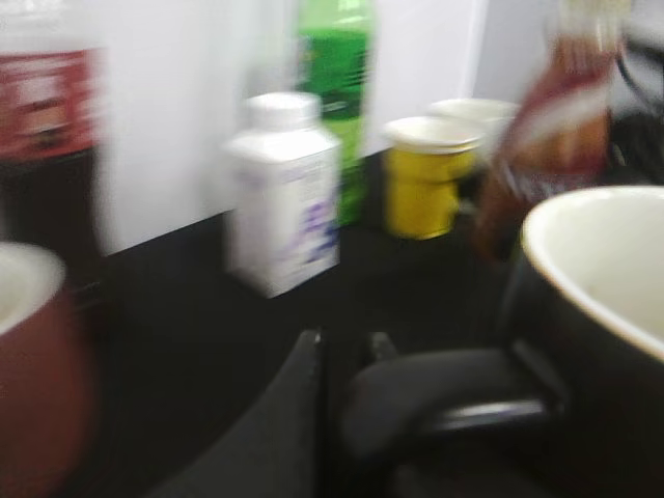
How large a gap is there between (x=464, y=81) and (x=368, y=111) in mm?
267

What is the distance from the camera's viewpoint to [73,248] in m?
0.26

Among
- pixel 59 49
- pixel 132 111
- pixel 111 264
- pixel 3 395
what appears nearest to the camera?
pixel 3 395

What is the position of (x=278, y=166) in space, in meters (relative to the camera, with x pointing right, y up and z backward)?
(-0.032, 0.039, -0.305)

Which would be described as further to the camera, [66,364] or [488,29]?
[488,29]

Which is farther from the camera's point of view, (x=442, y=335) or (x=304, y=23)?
(x=304, y=23)

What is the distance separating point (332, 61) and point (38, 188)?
8.46 inches

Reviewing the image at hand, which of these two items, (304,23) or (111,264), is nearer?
(111,264)

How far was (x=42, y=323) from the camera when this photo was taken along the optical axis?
0.18m

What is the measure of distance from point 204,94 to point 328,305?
201 millimetres

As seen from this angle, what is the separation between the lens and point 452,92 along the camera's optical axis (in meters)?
0.78

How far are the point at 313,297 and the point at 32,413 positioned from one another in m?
0.18

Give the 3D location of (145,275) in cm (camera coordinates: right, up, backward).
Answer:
(-12.8, -3.0, -35.1)

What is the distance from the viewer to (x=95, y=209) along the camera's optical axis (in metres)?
0.27

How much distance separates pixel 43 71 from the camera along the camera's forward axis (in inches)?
8.64

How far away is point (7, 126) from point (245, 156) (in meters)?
0.13

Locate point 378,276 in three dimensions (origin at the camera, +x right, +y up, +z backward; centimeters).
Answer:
(3.3, -3.1, -36.0)

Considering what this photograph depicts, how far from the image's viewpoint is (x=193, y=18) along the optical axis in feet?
1.24

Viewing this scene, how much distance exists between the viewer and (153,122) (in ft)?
1.24

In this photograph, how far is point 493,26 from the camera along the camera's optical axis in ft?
2.52

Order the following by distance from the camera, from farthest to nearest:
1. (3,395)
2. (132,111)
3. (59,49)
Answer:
(132,111) > (59,49) > (3,395)

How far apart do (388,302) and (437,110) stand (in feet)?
0.71

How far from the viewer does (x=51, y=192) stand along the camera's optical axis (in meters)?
0.24
